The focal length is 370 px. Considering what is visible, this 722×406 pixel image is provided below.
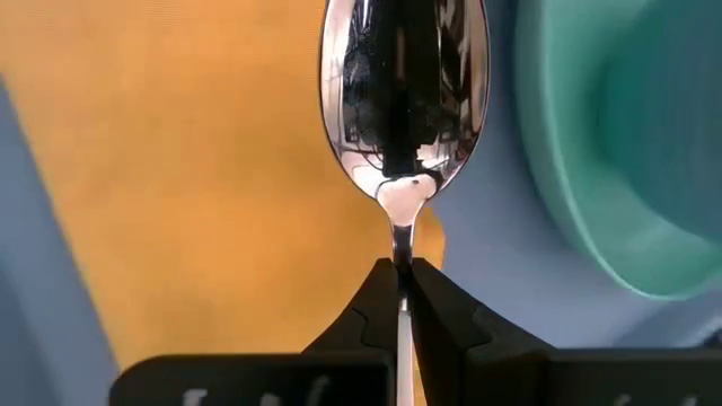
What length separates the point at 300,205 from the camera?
0.415 ft

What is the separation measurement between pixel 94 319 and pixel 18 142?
0.05m

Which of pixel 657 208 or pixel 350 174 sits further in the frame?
pixel 657 208

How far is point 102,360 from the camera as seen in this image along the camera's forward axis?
11.0 cm

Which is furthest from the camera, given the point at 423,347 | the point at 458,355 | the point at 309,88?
the point at 309,88

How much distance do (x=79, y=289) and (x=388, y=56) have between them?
10.9cm

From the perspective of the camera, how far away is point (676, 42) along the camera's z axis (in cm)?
11.5

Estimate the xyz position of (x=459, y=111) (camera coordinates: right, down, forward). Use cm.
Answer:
(2.6, -2.6, 9.7)

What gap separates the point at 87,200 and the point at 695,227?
20.5cm

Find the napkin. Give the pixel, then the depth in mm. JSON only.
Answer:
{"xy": [203, 193], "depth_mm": 112}

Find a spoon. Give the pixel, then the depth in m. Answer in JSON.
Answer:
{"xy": [403, 91], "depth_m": 0.093}

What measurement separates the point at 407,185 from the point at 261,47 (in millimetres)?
66

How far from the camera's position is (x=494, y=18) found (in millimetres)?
145

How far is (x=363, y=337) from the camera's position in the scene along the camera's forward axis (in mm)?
62

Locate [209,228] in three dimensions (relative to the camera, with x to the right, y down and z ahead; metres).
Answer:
(-0.048, 0.007, 0.113)

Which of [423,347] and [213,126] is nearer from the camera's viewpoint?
[423,347]

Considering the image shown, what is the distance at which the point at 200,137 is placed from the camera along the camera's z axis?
0.360ft

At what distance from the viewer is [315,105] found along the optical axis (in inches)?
4.94

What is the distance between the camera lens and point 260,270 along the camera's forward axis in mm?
122
